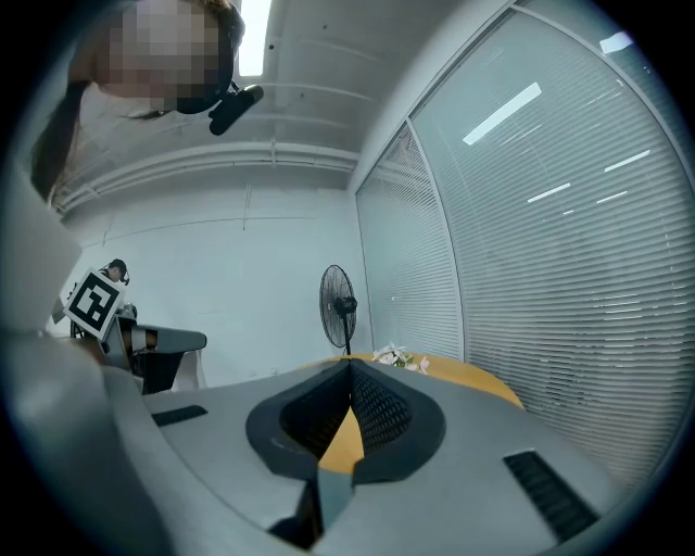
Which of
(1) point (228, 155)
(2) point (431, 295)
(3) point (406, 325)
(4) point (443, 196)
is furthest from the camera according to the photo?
(1) point (228, 155)

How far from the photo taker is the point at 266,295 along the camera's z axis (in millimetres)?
1698

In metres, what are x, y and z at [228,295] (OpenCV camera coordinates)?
(-1.339, 0.192, 1.560)

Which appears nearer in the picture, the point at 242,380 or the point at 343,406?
the point at 343,406

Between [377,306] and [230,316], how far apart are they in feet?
5.18

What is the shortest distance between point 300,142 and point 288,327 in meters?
2.46

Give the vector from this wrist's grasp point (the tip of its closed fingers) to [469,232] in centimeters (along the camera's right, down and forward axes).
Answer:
(60.3, -28.1, 59.6)

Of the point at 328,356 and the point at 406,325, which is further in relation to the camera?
the point at 328,356

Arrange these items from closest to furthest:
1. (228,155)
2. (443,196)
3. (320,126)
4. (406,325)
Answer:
(443,196), (406,325), (228,155), (320,126)

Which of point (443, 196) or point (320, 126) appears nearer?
point (443, 196)

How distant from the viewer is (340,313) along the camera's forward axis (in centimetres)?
151.3

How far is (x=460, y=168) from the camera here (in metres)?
0.68

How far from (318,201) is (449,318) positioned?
2013mm

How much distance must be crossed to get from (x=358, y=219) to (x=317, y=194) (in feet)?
2.34

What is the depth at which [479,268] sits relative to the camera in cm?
67.1

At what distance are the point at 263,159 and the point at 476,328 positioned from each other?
7.939 feet

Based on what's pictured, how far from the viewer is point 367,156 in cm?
158.7

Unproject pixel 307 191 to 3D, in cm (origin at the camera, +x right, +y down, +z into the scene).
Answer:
(-57.6, -117.5, 203.5)

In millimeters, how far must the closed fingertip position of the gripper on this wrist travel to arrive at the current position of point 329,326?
1490

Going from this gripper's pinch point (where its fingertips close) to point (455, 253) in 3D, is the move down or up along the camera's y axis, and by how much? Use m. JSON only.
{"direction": "up", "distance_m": 0.187}

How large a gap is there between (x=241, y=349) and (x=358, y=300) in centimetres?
143.1

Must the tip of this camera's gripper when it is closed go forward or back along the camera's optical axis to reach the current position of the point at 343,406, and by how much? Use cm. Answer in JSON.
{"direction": "back", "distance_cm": 1.8}

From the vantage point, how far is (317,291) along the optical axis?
6.166ft

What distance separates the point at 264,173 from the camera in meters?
1.86

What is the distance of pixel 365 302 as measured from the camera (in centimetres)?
183.1

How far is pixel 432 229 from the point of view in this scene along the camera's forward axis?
0.92 m

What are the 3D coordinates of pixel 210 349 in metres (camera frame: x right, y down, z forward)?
(-1.548, 0.781, 1.402)
